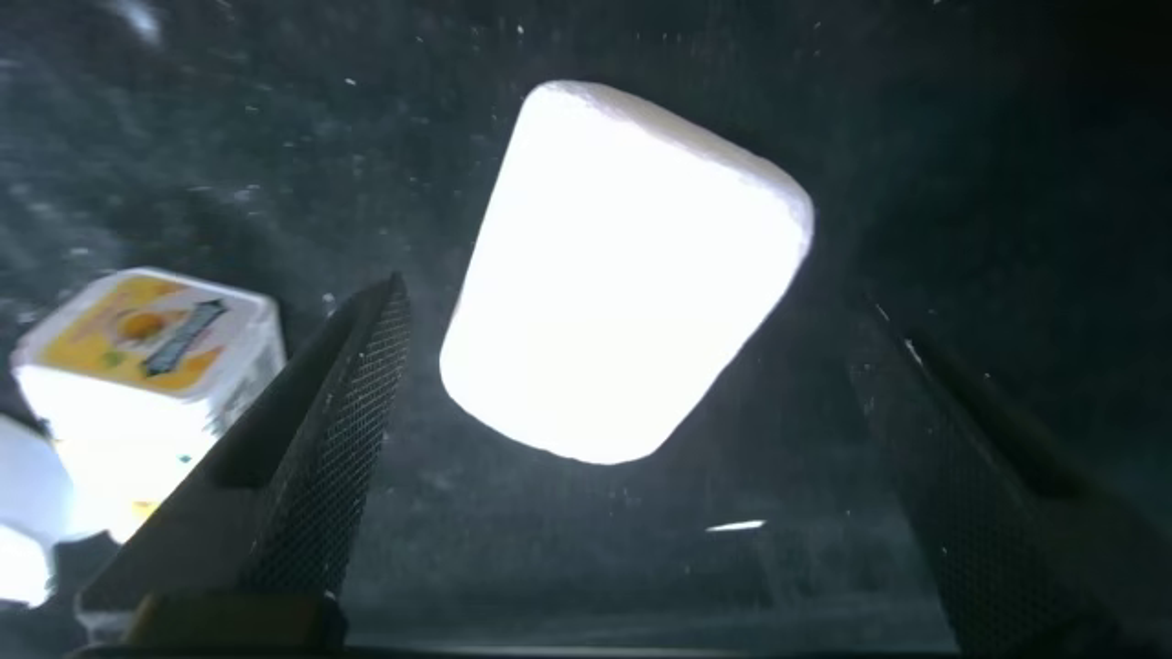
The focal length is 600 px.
object width the white rounded block	0.060 metres
measured depth of the orange-printed juice box	0.136 metres
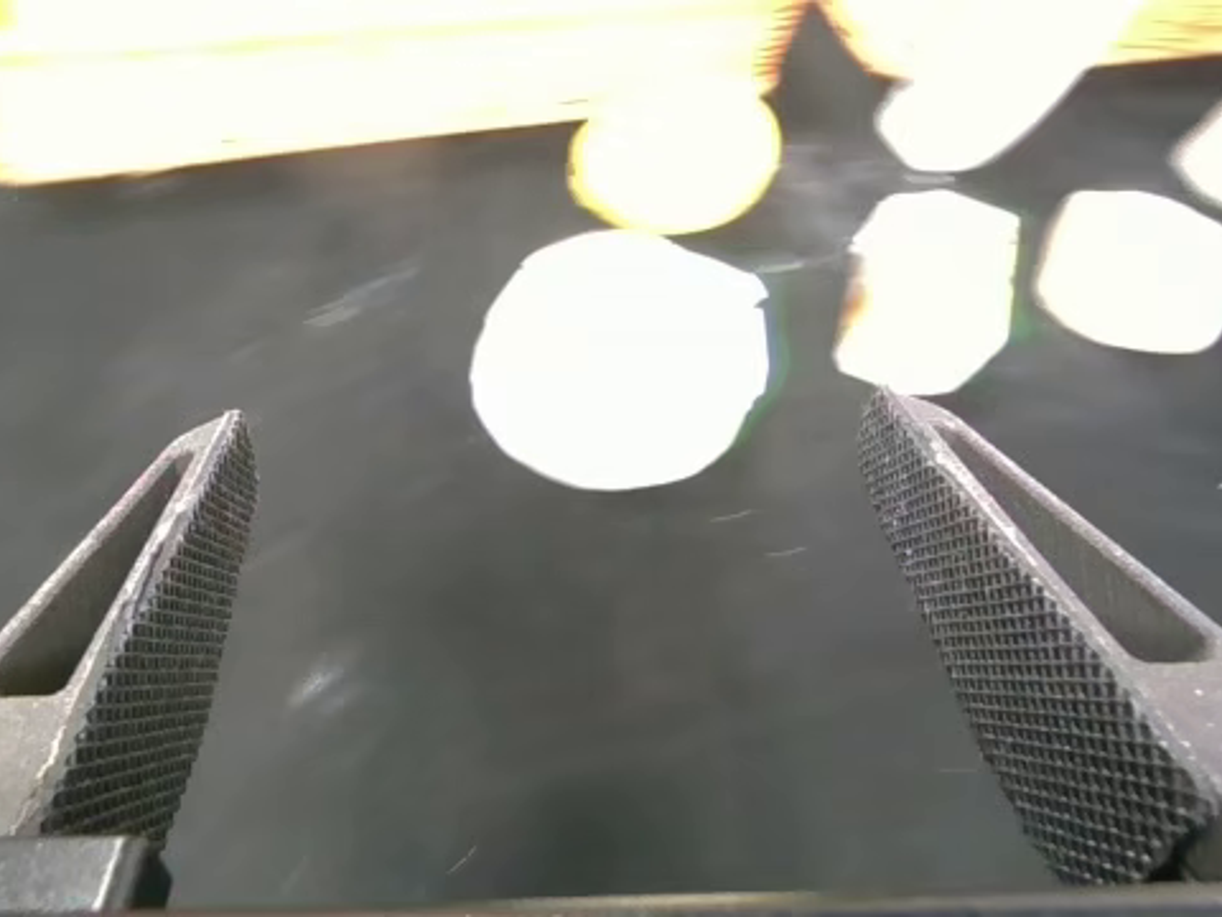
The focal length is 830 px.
object width the dish	0.119 metres
measured depth of the dish	0.340 metres
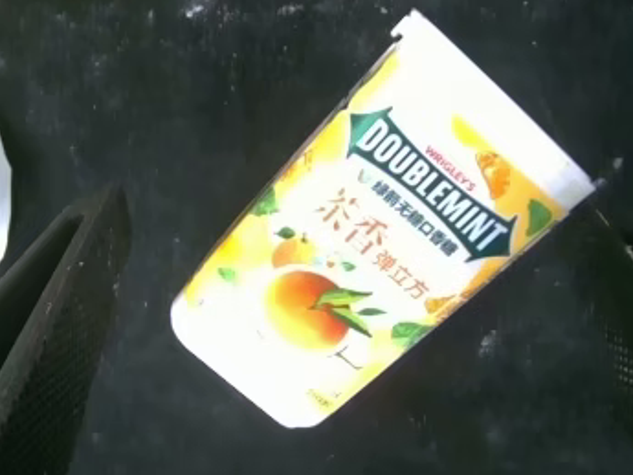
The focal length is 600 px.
object width the Doublemint gum pack	0.041 metres
measured depth of the Doublemint gum pack	0.109 metres
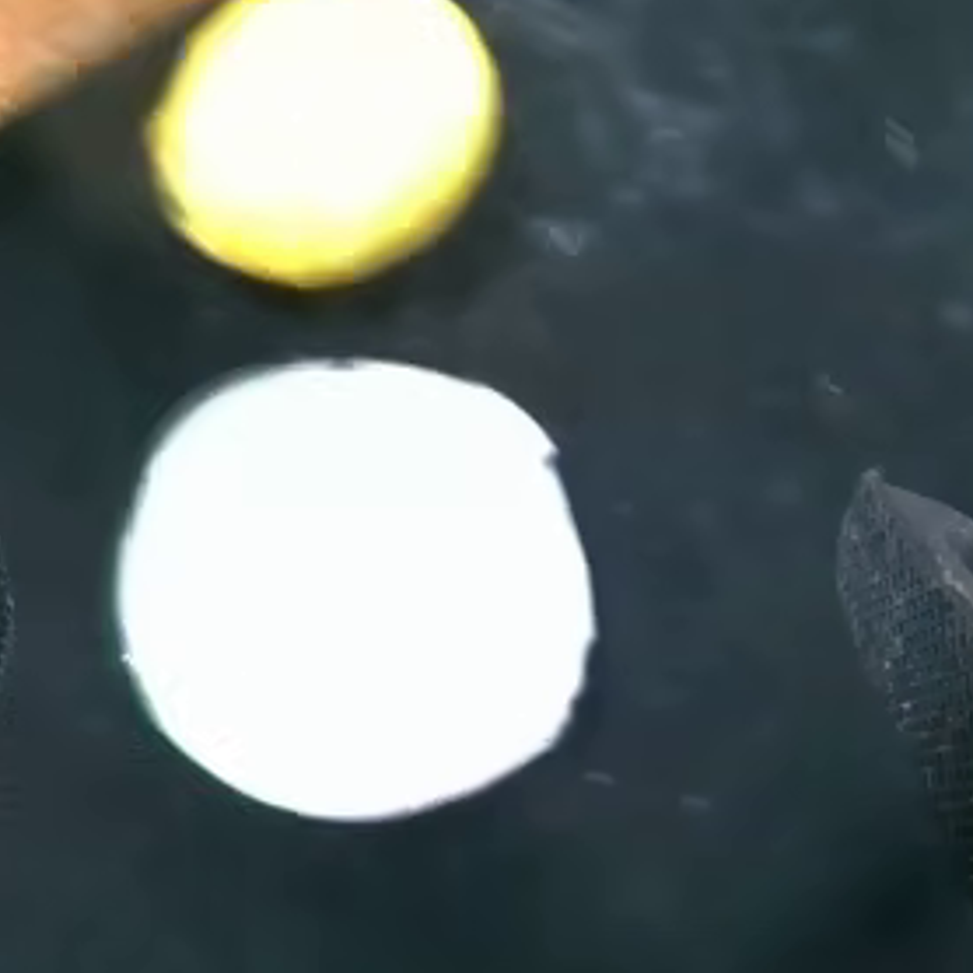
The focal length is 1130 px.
object width the lid	0.111 metres
measured depth of the lid	0.257 metres
